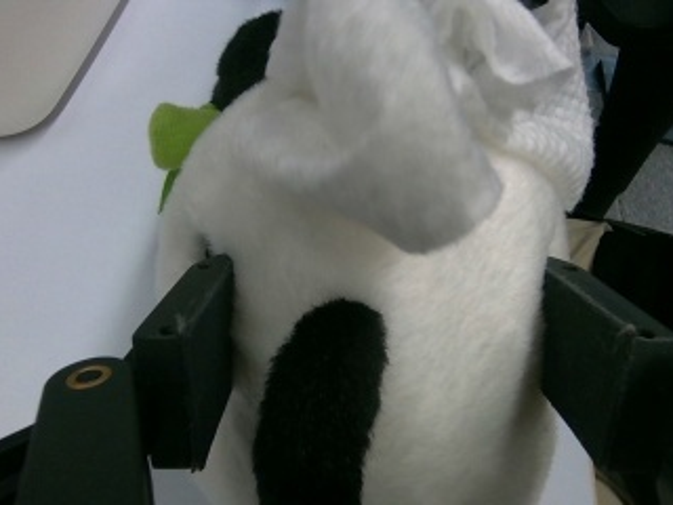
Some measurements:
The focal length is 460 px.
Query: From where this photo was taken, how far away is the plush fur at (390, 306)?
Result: 7.8 centimeters
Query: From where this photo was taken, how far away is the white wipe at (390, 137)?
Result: 7.1 centimeters
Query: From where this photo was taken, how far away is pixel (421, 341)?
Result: 7.8 centimeters
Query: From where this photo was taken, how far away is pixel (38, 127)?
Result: 26.1 centimeters
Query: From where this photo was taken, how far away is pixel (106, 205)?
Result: 24.2 centimeters
